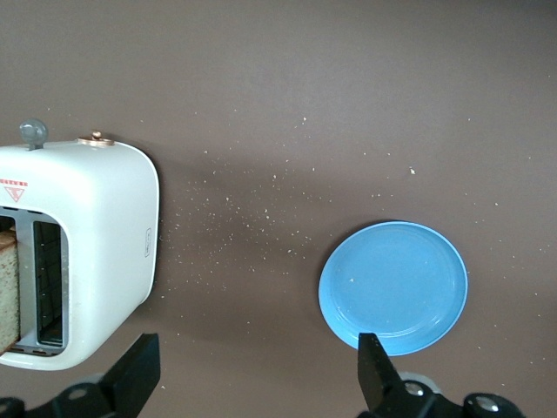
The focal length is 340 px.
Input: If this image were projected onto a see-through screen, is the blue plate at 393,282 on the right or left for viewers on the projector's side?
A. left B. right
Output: B
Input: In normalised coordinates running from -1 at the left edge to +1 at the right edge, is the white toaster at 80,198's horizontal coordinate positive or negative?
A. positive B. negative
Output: B
